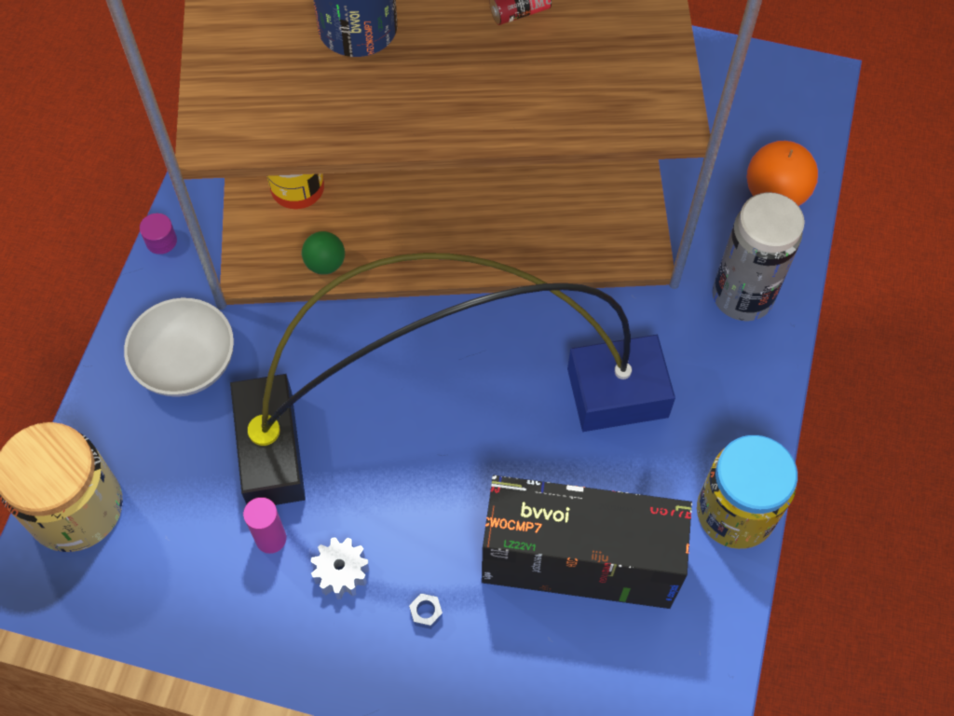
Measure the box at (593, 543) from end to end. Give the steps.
Actual size ~ 16.8 cm
Edge pixels: (485, 529), (688, 556)
Size in the image = sqrt((688 - 485)**2 + (556 - 529)**2) = 205 px
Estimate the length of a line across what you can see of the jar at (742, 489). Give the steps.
Actual size ~ 7.1 cm
Edge pixels: (709, 473), (785, 511)
Size in the image = sqrt((785 - 709)**2 + (511 - 473)**2) = 85 px
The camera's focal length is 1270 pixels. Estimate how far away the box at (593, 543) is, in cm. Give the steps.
Distance from the camera = focal length * actual size / size in the image = 1270 * 16.8 / 205 = 104.1 cm
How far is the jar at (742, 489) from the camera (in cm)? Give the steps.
Distance from the camera = focal length * actual size / size in the image = 1270 * 7.1 / 85 = 106.1 cm
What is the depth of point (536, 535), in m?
1.05
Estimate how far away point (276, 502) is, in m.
1.17
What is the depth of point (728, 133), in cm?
136.7
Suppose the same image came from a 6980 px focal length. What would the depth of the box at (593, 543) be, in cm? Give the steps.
Distance from the camera = focal length * actual size / size in the image = 6980 * 16.8 / 205 = 572.0 cm
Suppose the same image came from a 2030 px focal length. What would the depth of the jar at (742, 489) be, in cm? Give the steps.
Distance from the camera = focal length * actual size / size in the image = 2030 * 7.1 / 85 = 169.6 cm
